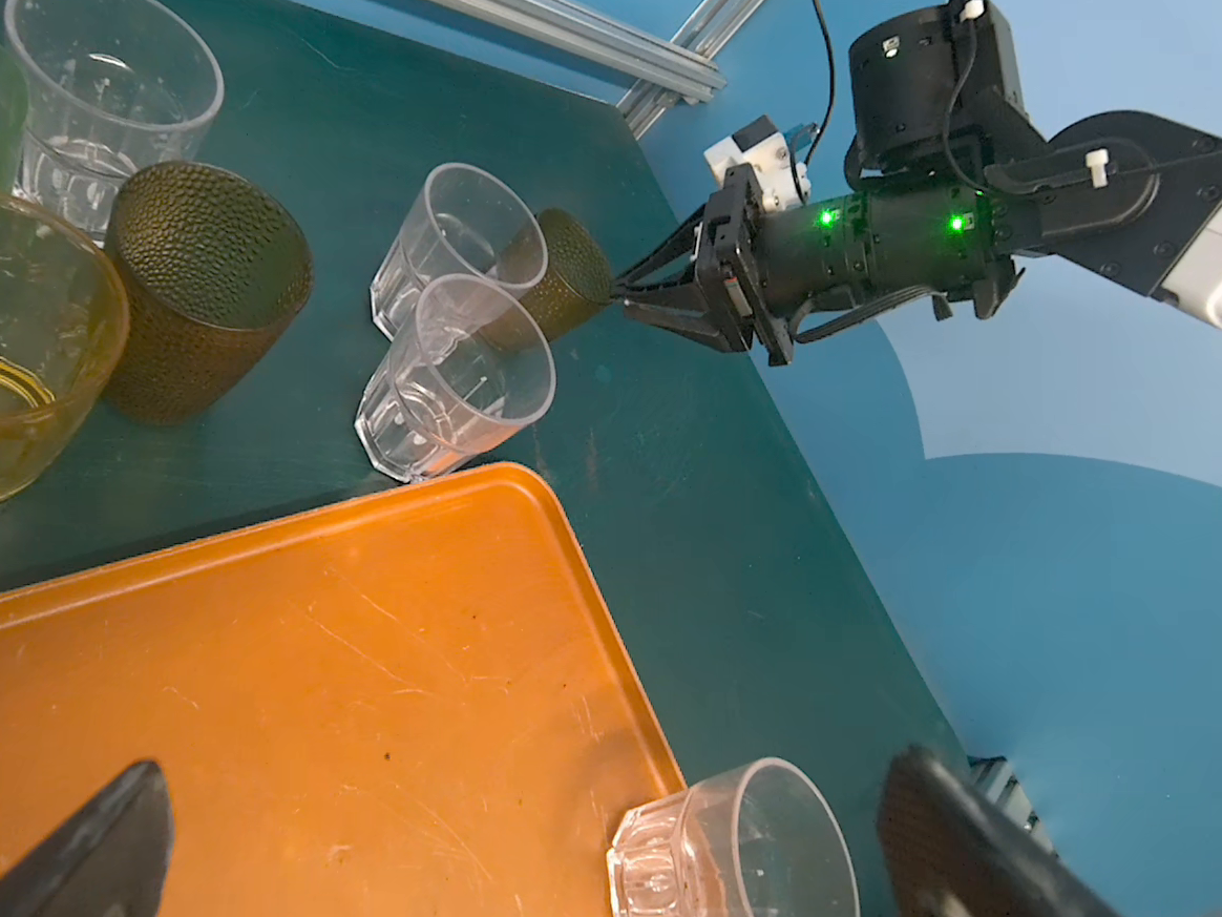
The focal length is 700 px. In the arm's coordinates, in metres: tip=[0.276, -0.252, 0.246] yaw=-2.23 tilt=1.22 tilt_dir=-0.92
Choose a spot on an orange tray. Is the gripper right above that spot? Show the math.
Orange tray: pixel (367, 674)
Going straight down, the gripper lands at: (125, 914)
Error right in the image: about 0.077 m
Error up in the image: about 0.086 m
Image right, in the arm's axes = (cos(yaw), sin(yaw)) = (cos(-2.23), sin(-2.23)) = (-0.612, -0.790)
Image up, in the arm's axes = (-sin(yaw), cos(yaw)) = (0.790, -0.612)
Move = error right * image right + error up * image up = 0.077 * (-0.612, -0.790) + 0.086 * (0.790, -0.612) = (0.021, -0.113) m
New position = tip + move = (0.276, -0.252) + (0.021, -0.113) = (0.297, -0.365) m
Length of the move = sqrt(0.021^2 + (-0.113)^2) = 0.115 m
Lined up (within 0.02 m)? 0.115 >= 0.02, so no
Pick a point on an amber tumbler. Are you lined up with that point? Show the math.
Amber tumbler: pixel (207, 246)
Going straight down, the gripper lands at: (125, 914)
Error right in the image: about -0.053 m (measured parallel to the ground, though from here the point appears right of the landing spot)
Error up in the image: about 0.189 m
Image right, in the arm's axes = (cos(yaw), sin(yaw)) = (cos(-2.23), sin(-2.23)) = (-0.612, -0.790)
Image up, in the arm's axes = (-sin(yaw), cos(yaw)) = (0.790, -0.612)
Move = error right * image right + error up * image up = -0.053 * (-0.612, -0.790) + 0.189 * (0.790, -0.612) = (0.182, -0.074) m
New position = tip + move = (0.276, -0.252) + (0.182, -0.074) = (0.458, -0.326) m
Length of the move = sqrt(0.182^2 + (-0.074)^2) = 0.196 m
Lined up (within 0.02 m)? 0.196 >= 0.02, so no
